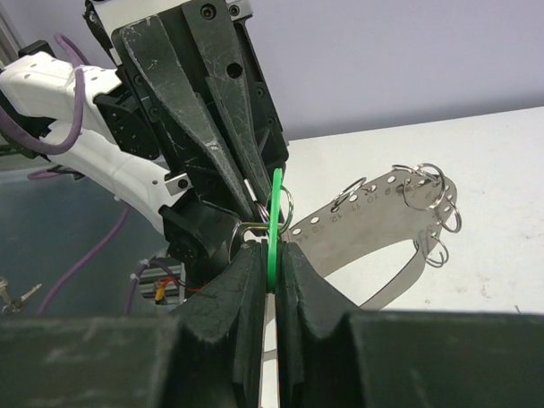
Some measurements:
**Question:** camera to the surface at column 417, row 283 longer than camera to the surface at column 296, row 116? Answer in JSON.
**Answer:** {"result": false}

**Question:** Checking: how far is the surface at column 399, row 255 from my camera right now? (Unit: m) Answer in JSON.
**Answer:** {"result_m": 0.554}

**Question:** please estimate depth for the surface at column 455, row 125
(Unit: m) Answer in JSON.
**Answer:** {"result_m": 0.729}

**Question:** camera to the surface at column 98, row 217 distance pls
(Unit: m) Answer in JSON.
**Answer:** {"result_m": 0.657}

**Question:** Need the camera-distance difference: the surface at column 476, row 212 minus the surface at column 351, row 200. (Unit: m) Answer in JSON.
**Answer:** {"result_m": 0.409}

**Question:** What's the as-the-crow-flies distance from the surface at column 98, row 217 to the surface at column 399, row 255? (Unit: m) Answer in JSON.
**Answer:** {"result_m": 0.487}

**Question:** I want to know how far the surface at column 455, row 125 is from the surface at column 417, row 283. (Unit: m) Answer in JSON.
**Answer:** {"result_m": 0.364}

